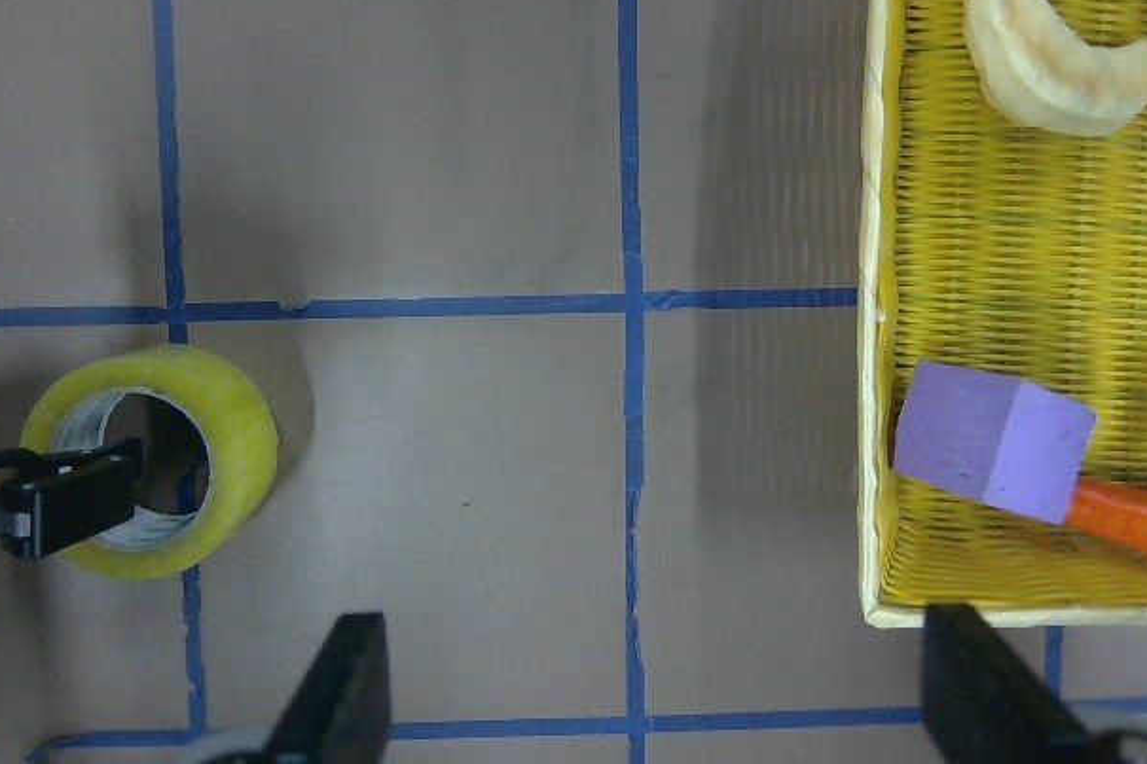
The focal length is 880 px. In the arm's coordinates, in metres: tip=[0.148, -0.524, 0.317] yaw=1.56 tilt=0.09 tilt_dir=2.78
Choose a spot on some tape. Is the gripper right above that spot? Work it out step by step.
Tape: at (156, 545)
Spot straight below the gripper: (593, 408)
Offset right in the image ≈ -0.221 m
Offset up in the image ≈ -0.058 m
Image right, in the arm's axes = (cos(yaw), sin(yaw)) = (cos(1.56), sin(1.56)) = (0.011, 1.000)
Image up, in the arm's axes = (-sin(yaw), cos(yaw)) = (-1.000, 0.011)
Move = offset right × image right + offset up × image up = -0.221 × (0.011, 1.000) + (-0.058) × (-1.000, 0.011) = (0.056, -0.222) m
Goal = tip + move = (0.148, -0.524) + (0.056, -0.222) = (0.204, -0.746) m
Distance to move = √(0.056² + (-0.222)²) = 0.229 m
Lined up (within 0.02 m)? 0.229 ≥ 0.02, so no
